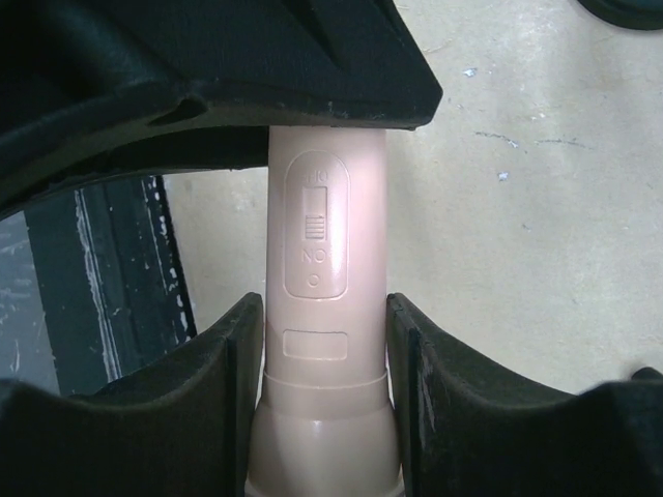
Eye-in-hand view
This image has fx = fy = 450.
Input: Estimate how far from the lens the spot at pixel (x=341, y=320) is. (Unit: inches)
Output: Approximately 4.4in
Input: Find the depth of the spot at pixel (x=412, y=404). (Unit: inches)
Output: Approximately 4.1in
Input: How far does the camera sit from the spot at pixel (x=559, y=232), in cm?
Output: Approximately 28.6cm
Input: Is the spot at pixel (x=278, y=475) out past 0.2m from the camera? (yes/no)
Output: No
